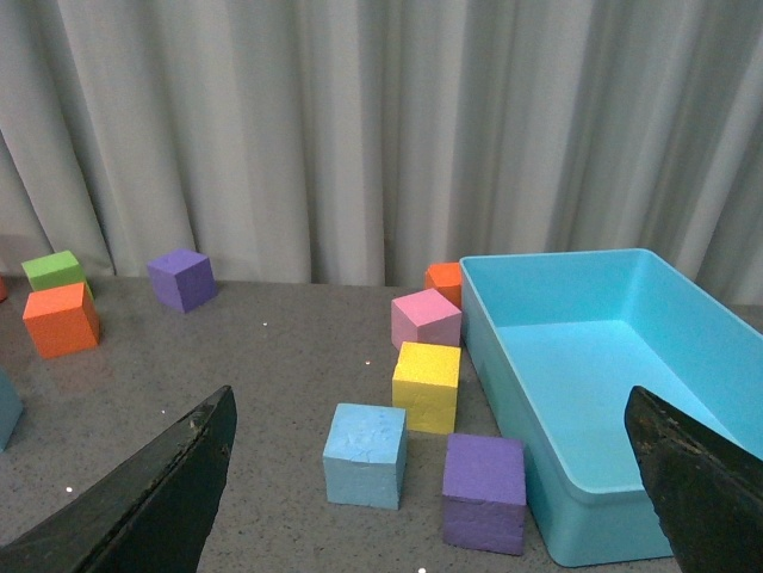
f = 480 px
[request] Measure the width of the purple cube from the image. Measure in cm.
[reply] Probably around 5.7 cm.
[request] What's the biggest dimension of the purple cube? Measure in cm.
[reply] Somewhere around 8.1 cm.
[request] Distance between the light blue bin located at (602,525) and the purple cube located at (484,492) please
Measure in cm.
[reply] About 7.8 cm, straight-line.
